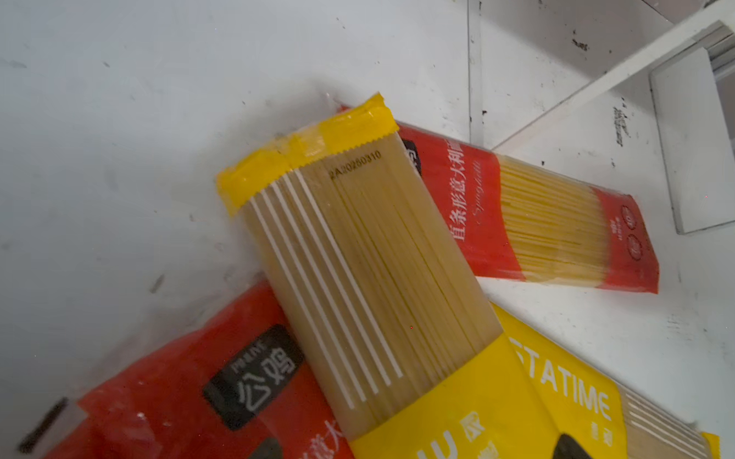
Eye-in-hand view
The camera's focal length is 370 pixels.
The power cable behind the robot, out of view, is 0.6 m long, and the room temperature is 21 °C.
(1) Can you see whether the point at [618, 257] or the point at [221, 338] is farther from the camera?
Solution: The point at [618, 257]
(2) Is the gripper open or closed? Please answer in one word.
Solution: Open
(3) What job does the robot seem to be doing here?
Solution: It seems to be picking up or sorting packs of pasta on a white surface.
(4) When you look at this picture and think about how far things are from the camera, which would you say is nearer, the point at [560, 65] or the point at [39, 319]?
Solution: The point at [39, 319]
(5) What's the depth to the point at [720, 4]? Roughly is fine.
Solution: 13 centimeters
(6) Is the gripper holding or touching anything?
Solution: Its dark fingertips are on either side of a yellow pack of pasta, but it isn't clear whether they are touching it.
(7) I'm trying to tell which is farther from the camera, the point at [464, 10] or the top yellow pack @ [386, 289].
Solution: The point at [464, 10]
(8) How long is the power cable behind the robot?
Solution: The power cable behind the robot is 0.6 m long.
